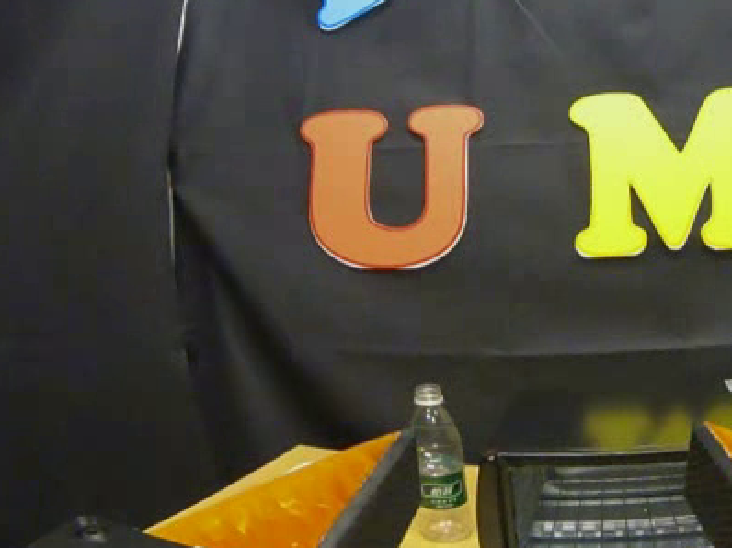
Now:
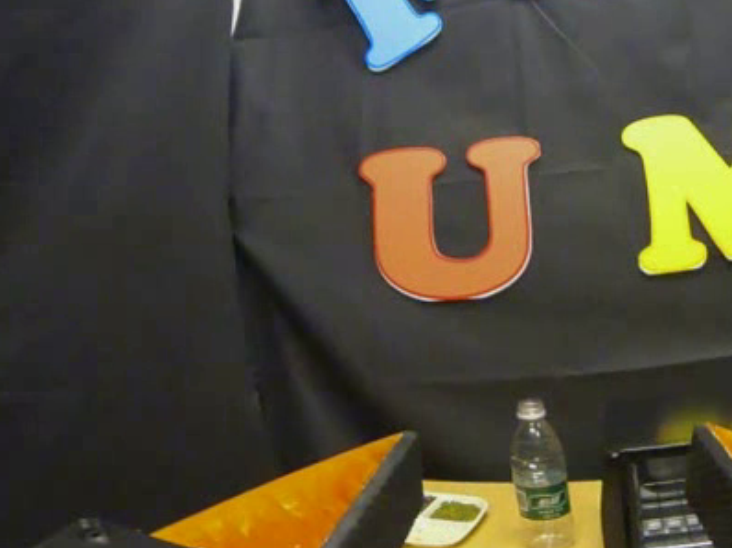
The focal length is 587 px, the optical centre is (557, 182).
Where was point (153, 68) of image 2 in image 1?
[104, 25]
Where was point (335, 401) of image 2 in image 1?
[265, 367]
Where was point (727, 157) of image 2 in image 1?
[678, 141]
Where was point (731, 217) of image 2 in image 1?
[676, 204]
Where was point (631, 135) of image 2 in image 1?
[580, 110]
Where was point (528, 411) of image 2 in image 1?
[426, 396]
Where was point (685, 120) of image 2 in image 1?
[637, 99]
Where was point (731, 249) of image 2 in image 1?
[672, 237]
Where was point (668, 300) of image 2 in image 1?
[603, 286]
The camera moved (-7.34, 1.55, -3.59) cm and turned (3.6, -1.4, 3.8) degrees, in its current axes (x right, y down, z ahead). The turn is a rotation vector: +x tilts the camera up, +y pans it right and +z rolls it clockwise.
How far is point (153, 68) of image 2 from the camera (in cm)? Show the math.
Match in image 1: (104, 25)
Lens distortion: too large to triangulate
Depth: about 77.0 cm
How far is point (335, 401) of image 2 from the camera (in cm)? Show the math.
Match in image 1: (265, 367)
Lens distortion: too large to triangulate
Depth: about 88.0 cm
